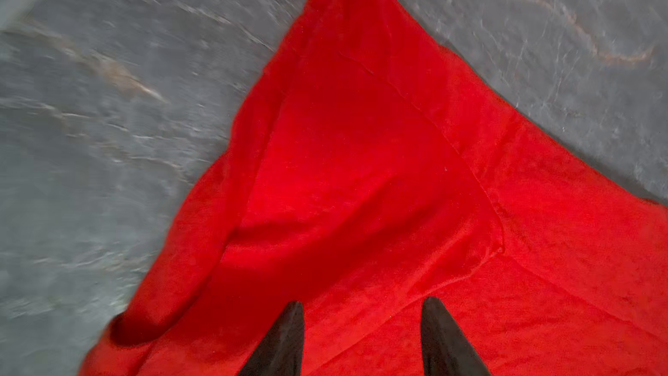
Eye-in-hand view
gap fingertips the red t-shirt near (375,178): 0.108 m
